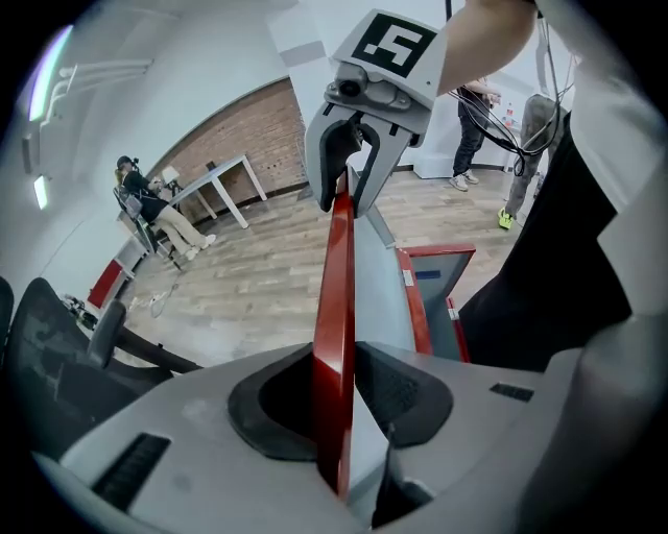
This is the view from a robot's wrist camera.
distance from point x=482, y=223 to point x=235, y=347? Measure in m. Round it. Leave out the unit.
2.02

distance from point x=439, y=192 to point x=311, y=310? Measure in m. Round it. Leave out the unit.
1.69

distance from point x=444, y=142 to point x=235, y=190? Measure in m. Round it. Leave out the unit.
3.06

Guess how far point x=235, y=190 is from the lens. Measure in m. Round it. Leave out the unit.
2.07

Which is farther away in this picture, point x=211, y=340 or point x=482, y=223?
point x=482, y=223

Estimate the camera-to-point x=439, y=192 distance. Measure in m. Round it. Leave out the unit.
1.41

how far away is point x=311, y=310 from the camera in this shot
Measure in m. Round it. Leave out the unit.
0.88

